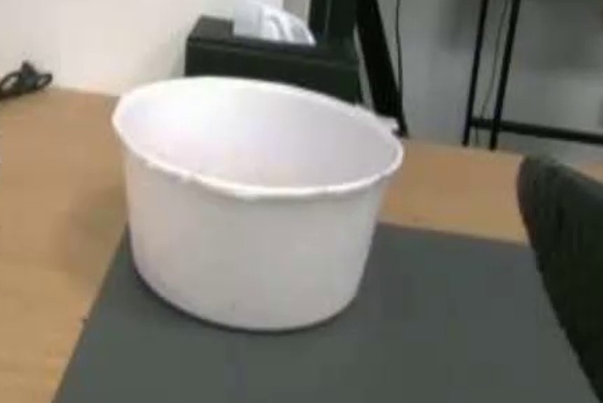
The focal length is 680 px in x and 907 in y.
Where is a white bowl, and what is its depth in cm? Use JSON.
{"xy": [255, 197], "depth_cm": 43.8}
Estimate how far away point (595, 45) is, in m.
2.79
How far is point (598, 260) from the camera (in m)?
0.10
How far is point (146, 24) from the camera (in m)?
0.91
